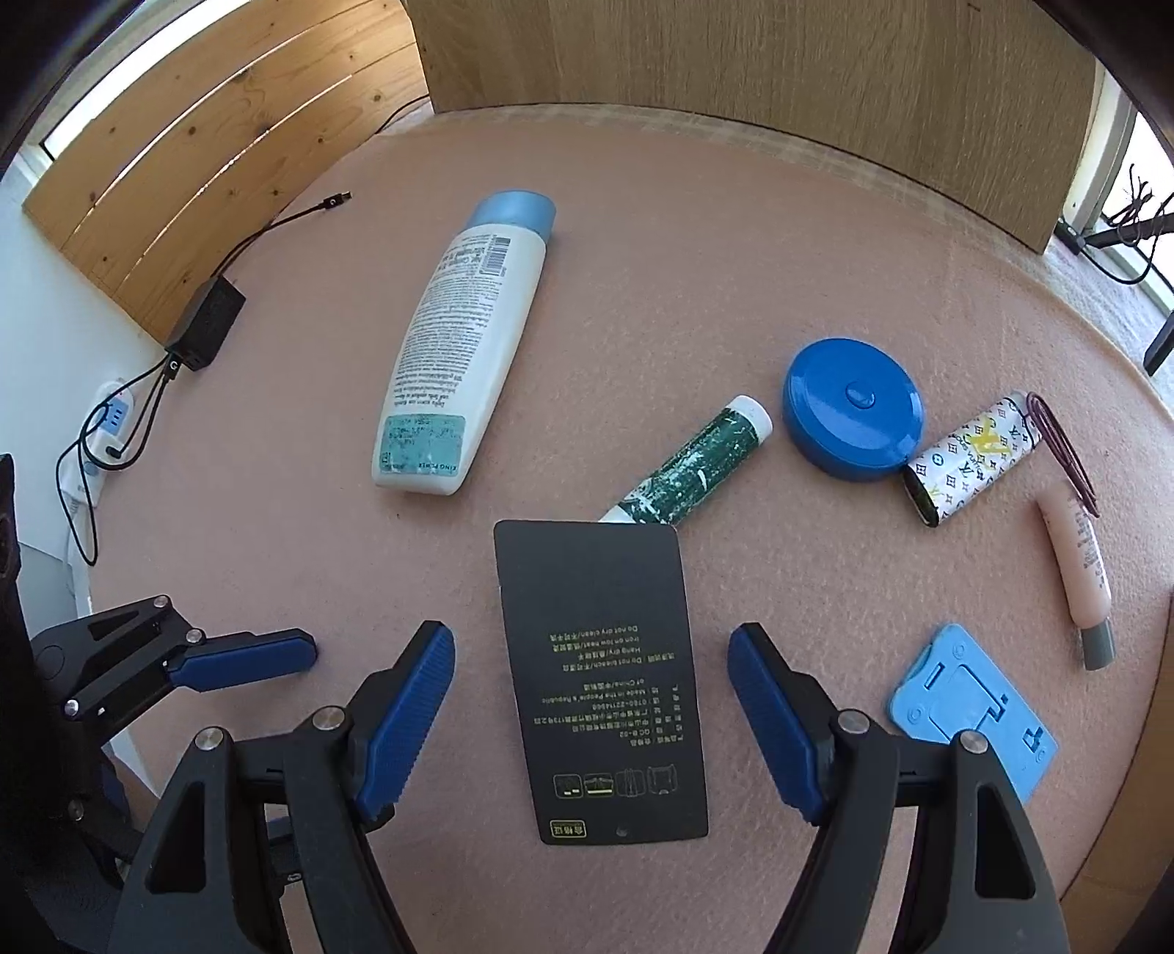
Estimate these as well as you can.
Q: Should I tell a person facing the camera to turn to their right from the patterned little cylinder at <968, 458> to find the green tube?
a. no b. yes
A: b. yes
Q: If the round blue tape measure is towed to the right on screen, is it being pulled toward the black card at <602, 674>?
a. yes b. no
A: b. no
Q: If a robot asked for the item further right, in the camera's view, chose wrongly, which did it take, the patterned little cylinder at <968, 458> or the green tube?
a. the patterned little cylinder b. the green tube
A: b. the green tube
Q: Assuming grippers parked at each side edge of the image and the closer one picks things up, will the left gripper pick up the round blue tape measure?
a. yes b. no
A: b. no
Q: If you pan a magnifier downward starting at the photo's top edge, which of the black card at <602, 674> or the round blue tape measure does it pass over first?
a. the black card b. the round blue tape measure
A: b. the round blue tape measure
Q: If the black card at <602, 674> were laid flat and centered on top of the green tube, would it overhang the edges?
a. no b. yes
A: b. yes
